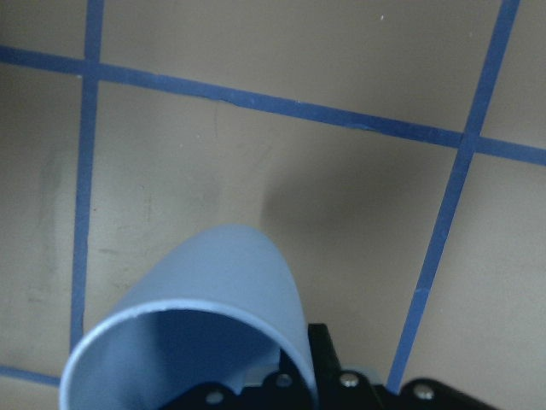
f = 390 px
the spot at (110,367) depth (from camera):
15.0 cm
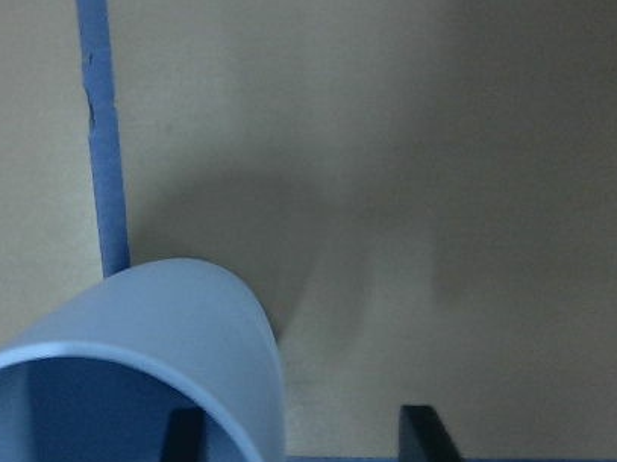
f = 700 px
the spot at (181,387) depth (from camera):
12.9 cm
